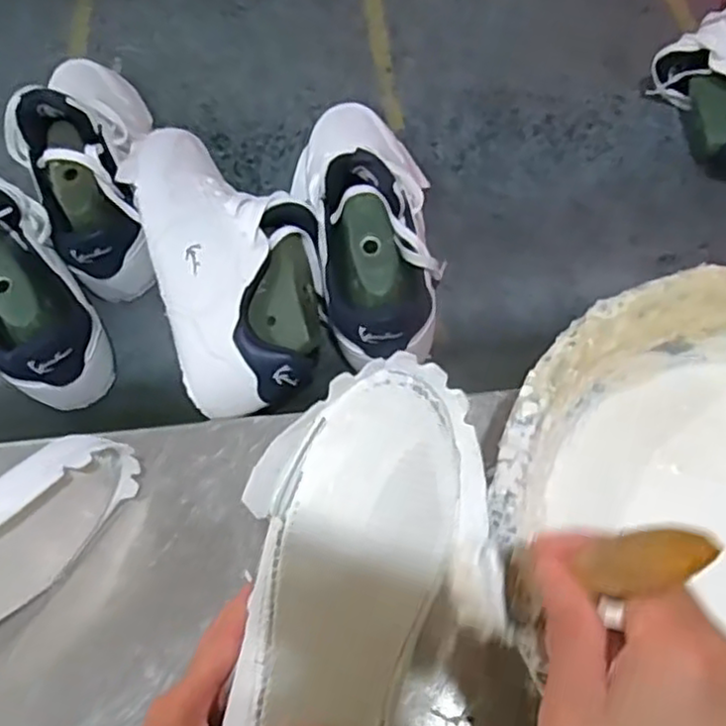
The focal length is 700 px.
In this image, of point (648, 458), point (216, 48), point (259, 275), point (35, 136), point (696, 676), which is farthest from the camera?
point (216, 48)

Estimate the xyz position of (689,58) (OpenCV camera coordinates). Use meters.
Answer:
(0.303, -0.282, 0.650)

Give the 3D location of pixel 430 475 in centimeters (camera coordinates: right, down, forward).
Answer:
(3.4, 5.8, 35.8)

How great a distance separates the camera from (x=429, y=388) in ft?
1.235

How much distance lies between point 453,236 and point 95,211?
11.64 inches

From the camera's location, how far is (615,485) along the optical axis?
1.470 ft

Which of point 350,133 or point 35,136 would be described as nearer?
point 35,136

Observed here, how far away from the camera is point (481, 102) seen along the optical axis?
0.687 m

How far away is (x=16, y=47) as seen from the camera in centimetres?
76.1

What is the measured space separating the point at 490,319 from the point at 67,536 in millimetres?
352

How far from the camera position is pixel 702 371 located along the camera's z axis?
1.586 feet

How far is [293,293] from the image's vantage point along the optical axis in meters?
0.506

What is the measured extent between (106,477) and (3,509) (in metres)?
0.075

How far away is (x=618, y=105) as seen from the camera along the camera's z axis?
2.216 feet

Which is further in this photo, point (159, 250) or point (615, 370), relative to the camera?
point (159, 250)

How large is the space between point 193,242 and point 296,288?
0.294ft

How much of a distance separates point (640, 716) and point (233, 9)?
0.766 m

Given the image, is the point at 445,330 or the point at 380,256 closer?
the point at 380,256

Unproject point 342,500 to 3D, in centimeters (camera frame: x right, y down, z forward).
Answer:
(-1.0, 6.5, 33.2)

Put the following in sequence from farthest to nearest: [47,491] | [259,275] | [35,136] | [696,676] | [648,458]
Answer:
[35,136]
[259,275]
[648,458]
[47,491]
[696,676]

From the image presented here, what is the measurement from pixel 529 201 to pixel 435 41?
0.221 metres

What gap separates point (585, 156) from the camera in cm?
65.5

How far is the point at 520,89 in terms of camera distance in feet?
2.271
